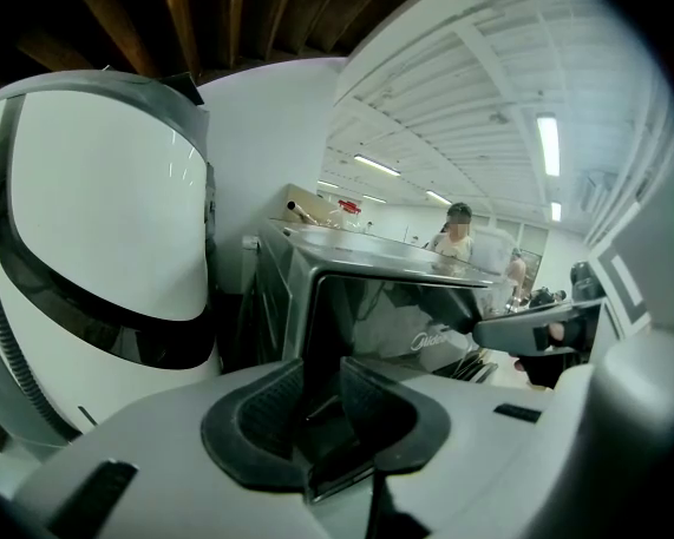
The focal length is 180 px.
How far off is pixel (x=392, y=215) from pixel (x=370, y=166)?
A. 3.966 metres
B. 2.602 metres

B

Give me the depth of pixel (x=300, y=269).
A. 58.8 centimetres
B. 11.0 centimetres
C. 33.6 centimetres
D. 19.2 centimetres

B

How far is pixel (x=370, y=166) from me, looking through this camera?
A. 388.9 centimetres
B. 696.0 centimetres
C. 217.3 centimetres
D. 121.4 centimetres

A

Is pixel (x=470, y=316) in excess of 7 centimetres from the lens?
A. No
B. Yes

B

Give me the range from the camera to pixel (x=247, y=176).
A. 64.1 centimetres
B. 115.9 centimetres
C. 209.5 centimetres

B

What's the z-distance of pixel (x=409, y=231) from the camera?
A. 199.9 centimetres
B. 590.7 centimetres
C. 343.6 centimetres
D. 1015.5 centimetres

B

